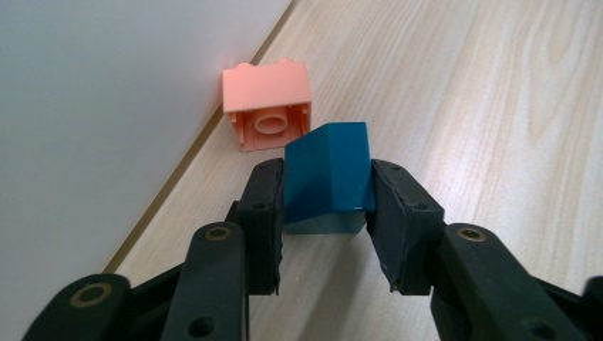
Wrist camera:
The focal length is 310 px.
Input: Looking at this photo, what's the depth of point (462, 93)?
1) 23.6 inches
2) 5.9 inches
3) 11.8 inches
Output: 2
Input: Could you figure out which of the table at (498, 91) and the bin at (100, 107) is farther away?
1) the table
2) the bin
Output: 1
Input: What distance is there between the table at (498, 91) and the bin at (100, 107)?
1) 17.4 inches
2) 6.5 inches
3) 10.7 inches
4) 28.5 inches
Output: 2
